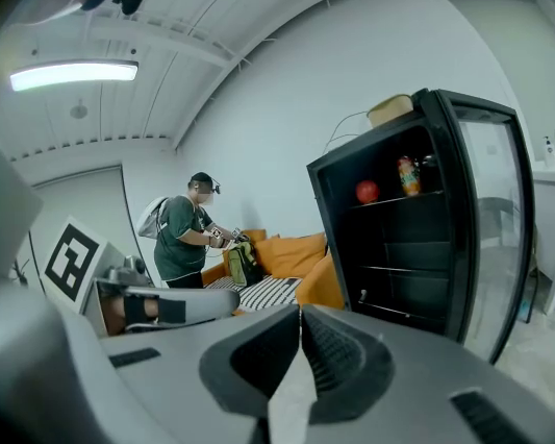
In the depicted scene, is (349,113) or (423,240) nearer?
(423,240)

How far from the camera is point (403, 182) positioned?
1.195 feet

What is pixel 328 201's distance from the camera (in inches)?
18.05

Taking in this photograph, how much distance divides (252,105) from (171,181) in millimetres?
2067

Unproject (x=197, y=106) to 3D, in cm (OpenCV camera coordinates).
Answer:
(-121.1, -166.8, 193.0)

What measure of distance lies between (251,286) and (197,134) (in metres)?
2.385

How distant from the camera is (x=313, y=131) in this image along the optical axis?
1.087 metres

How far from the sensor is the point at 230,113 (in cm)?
165.1

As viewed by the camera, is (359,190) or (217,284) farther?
(217,284)

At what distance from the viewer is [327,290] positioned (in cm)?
84.5

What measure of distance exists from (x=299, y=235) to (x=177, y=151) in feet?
9.619

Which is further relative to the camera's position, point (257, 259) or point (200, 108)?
point (200, 108)

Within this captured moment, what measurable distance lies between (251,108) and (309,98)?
0.683 meters

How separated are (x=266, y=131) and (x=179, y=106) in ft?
5.928

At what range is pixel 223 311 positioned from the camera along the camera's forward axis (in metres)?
0.130

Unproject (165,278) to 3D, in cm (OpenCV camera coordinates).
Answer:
(-86.5, 41.8, 104.7)

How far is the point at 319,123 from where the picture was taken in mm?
1045

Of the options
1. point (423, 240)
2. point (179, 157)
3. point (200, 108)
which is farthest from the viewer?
point (179, 157)

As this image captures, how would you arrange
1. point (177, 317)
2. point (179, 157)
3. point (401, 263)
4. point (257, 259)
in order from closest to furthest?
point (177, 317), point (401, 263), point (257, 259), point (179, 157)

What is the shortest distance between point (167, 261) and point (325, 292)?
1.129 metres

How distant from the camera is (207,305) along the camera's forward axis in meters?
0.126

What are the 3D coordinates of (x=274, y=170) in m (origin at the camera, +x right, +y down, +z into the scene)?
(-0.034, -0.472, 1.409)

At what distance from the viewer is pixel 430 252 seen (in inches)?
16.60
